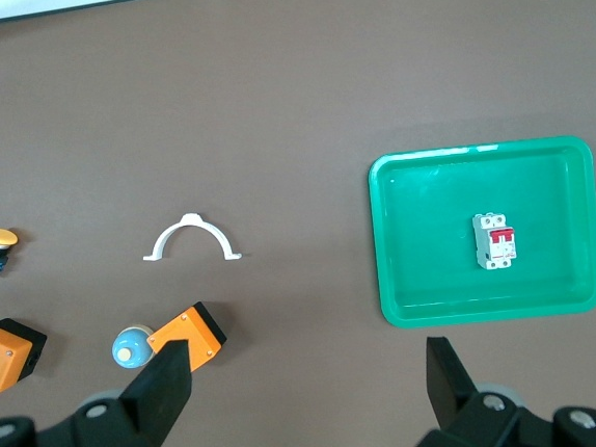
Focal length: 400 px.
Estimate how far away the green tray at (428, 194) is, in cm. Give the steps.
Physical size ≈ 26.2 cm
Edges: (478, 145), (495, 319)
Size in pixels = √((495 − 478)² + (319 − 145)²) = 175 px
Depth = focal length × physical size / size in pixels = 400 × 26.2 / 175 = 59.9 cm
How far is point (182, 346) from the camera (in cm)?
14.4
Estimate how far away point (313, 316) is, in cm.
63.7
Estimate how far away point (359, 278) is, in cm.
63.3
